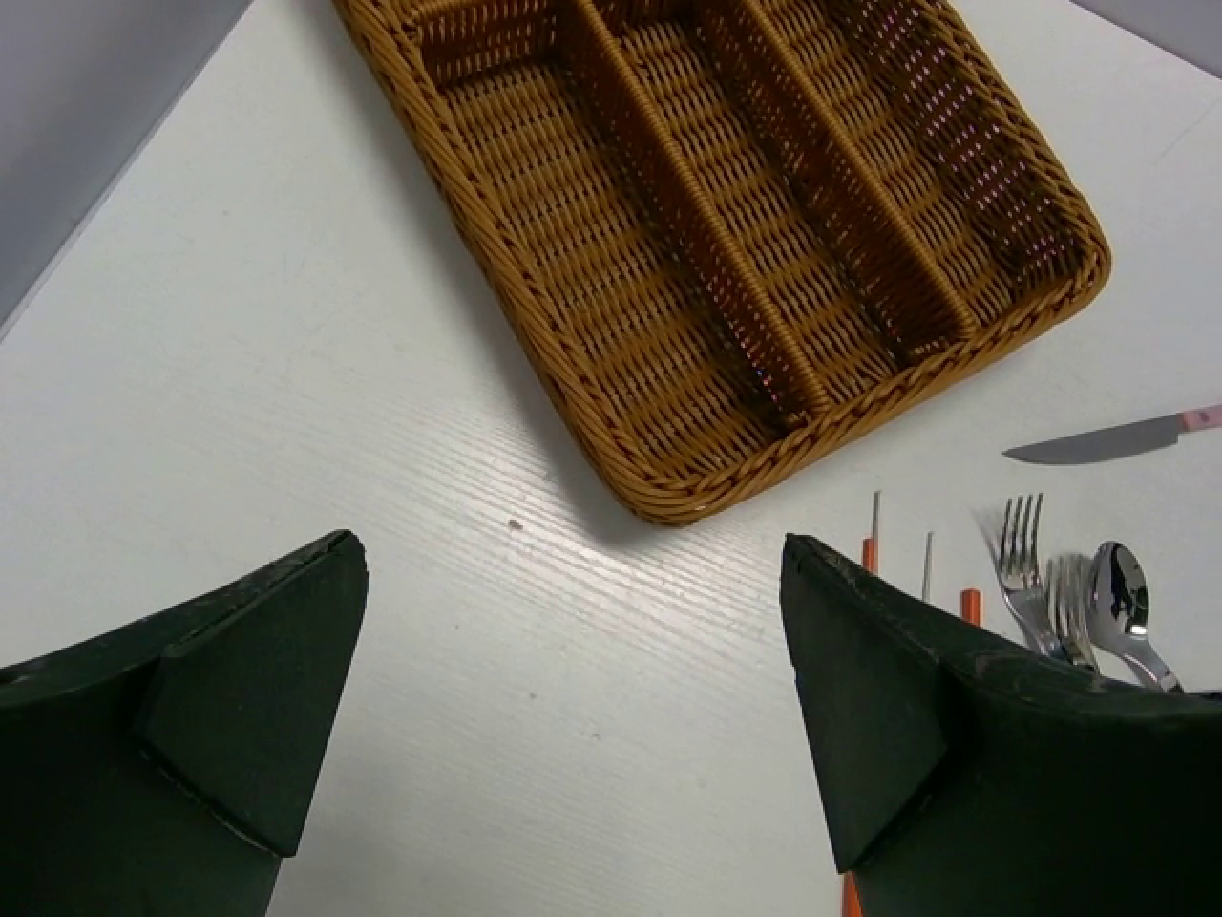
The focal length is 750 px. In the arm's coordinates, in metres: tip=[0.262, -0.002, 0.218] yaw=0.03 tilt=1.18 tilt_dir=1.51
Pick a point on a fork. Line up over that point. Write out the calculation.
Fork: at (1020, 530)
Where the gripper would land: (495, 625)
Error right in the image ≈ 0.281 m
Error up in the image ≈ 0.054 m
Image right, in the arm's axes = (cos(yaw), sin(yaw)) = (cos(0.03), sin(0.03)) = (1.000, 0.030)
Image up, in the arm's axes = (-sin(yaw), cos(yaw)) = (-0.030, 1.000)
Move = error right * image right + error up * image up = 0.281 * (1.000, 0.030) + 0.054 * (-0.030, 1.000) = (0.279, 0.062) m
New position = tip + move = (0.262, -0.002) + (0.279, 0.062) = (0.541, 0.060) m
Length of the move = sqrt(0.279^2 + 0.062^2) = 0.286 m
Lined up before moving (within 0.02 m)? 0.286 >= 0.02, so no
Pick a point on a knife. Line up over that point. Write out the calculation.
Knife: at (1152, 434)
Where the gripper would land: (495, 625)
Error right in the image ≈ 0.376 m
Error up in the image ≈ 0.113 m
Image right, in the arm's axes = (cos(yaw), sin(yaw)) = (cos(0.03), sin(0.03)) = (1.000, 0.030)
Image up, in the arm's axes = (-sin(yaw), cos(yaw)) = (-0.030, 1.000)
Move = error right * image right + error up * image up = 0.376 * (1.000, 0.030) + 0.113 * (-0.030, 1.000) = (0.373, 0.124) m
New position = tip + move = (0.262, -0.002) + (0.373, 0.124) = (0.635, 0.122) m
Length of the move = sqrt(0.373^2 + 0.124^2) = 0.393 m
Lined up before moving (within 0.02 m)? 0.393 >= 0.02, so no
